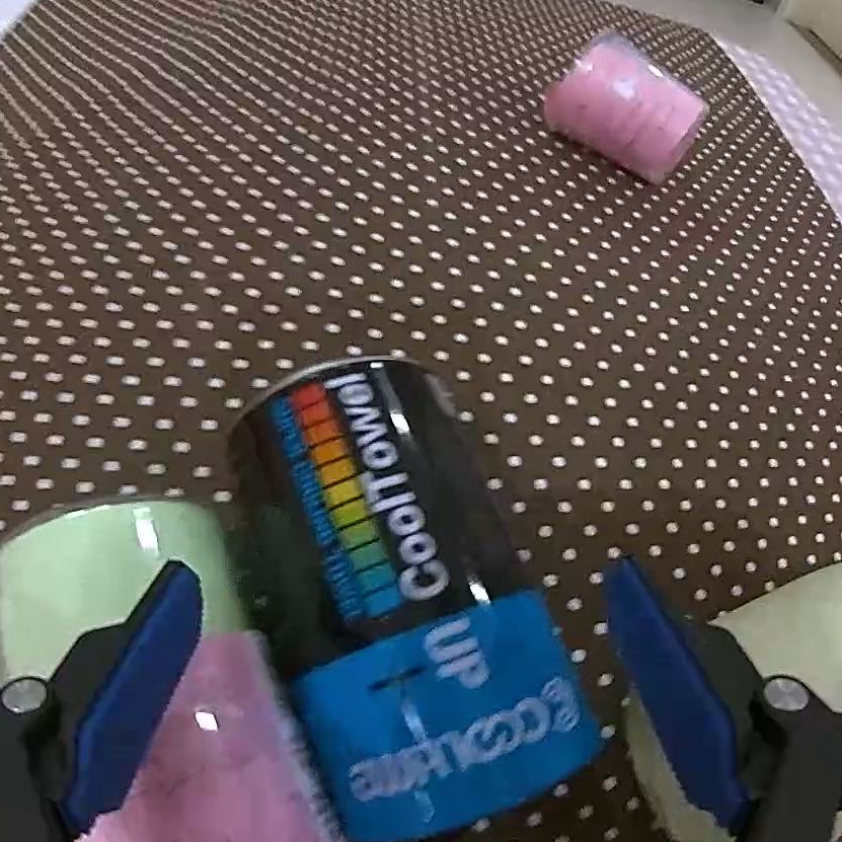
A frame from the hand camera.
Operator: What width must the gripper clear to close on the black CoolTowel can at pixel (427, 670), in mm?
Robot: 59mm
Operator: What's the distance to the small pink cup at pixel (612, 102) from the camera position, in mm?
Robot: 268mm
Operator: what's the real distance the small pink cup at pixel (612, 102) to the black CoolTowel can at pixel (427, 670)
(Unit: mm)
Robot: 270mm
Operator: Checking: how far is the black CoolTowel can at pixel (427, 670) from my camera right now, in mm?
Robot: 116mm
